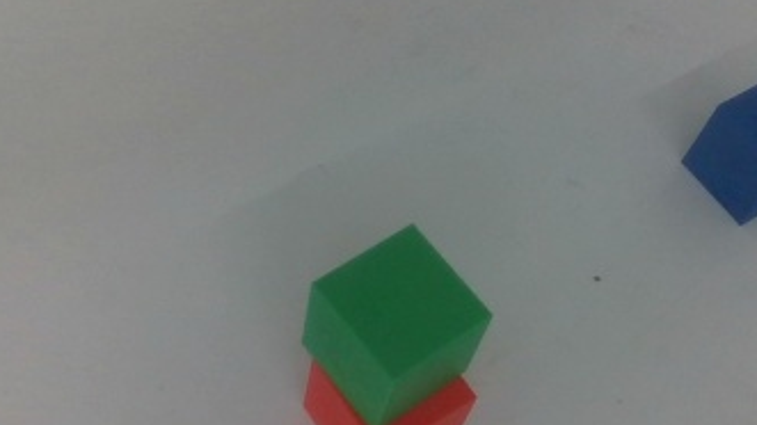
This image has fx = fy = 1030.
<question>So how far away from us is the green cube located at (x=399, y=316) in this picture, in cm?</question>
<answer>38.1</answer>
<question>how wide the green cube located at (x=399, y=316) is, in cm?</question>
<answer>6.5</answer>
